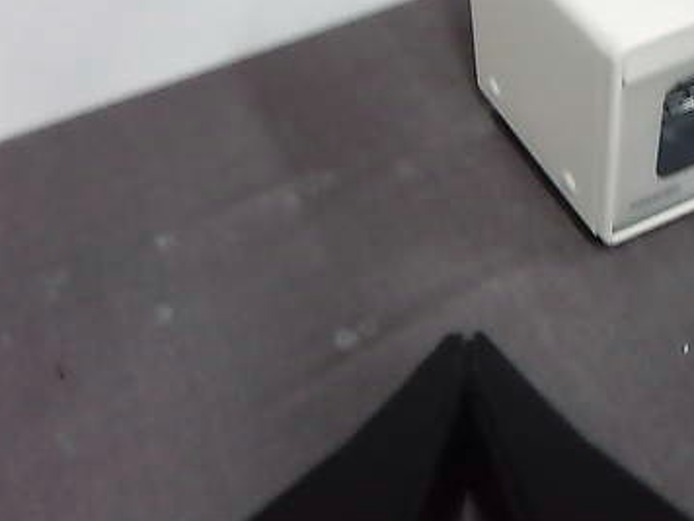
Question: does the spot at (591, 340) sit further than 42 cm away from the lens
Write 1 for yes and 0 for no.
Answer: 1

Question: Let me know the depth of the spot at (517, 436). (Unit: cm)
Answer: 9.7 cm

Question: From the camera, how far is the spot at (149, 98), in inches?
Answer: 32.7 in

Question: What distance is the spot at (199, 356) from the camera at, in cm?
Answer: 64.4 cm

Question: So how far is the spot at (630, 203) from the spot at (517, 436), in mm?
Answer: 515 mm

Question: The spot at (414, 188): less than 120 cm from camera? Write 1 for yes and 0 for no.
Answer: 1

